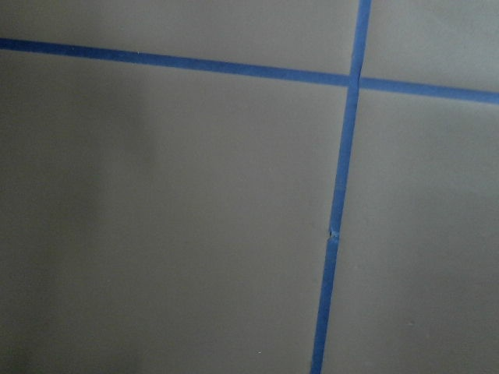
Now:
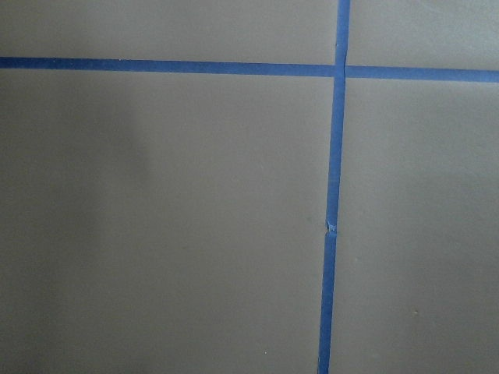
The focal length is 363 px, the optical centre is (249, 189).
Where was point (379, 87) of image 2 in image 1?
[391, 100]
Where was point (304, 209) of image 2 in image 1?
[309, 214]
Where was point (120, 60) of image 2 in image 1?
[138, 53]
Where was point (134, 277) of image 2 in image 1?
[135, 270]
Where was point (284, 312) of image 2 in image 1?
[281, 315]
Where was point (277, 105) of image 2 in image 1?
[290, 110]
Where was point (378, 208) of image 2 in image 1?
[381, 219]
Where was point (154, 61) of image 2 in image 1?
[172, 57]
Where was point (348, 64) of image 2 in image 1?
[362, 75]
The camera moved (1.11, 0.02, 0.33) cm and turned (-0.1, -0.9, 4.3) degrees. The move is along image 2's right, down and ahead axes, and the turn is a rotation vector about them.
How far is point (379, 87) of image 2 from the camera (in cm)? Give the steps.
In image 1: (391, 100)
Lens distortion: small
Without the rotation = (391, 100) rotated by (0.1, 0.9, -4.3) degrees = (391, 88)
Disparity in x = 391 - 379 = 12 px
Pixels from centre = 391 - 249 = 142 px
Depth = (focal length * move right - pixels from centre * move ahead) / disparity = (363 * 1.11 - 142 * 0.33) / 12 = (402.93 - 46.86) / 12 = 356.07 / 12 = 29.7 cm
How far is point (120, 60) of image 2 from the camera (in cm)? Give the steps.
In image 1: (138, 53)
Lens distortion: small
Without the rotation = (138, 53) rotated by (0.1, 0.9, -4.3) degrees = (134, 61)
Disparity in x = 134 - 120 = 14 px
Pixels from centre = 134 - 249 = -115 px
Depth = (focal length * move right - pixels from centre * move ahead) / disparity = (363 * 1.11 - (-115) * 0.33) / 14 = (402.93 - (-37.95)) / 14 = 440.88 / 14 = 31.5 cm
